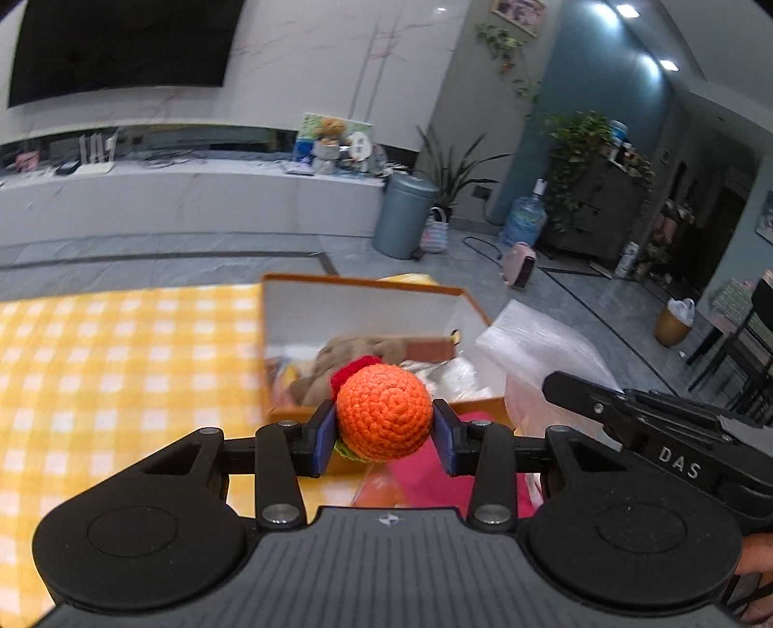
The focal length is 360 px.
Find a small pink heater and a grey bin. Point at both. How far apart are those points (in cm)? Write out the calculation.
Small pink heater: at (519, 263), depth ≈ 183.7 cm
Grey bin: at (403, 215), depth ≈ 170.0 cm
Offset in the image plane ≈ 66.0 cm
Depth offset = 183.7 - 170.0 = 13.7 cm
Distance = √(offset in the image plane² + depth offset²) = √(66.0² + 13.7²) = 67.4 cm
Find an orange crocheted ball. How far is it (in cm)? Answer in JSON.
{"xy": [384, 411], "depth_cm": 12.3}
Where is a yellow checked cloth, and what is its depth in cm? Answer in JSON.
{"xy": [120, 357], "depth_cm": 36.6}
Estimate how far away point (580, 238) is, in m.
2.586
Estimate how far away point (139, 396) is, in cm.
33.7
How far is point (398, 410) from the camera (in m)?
0.123
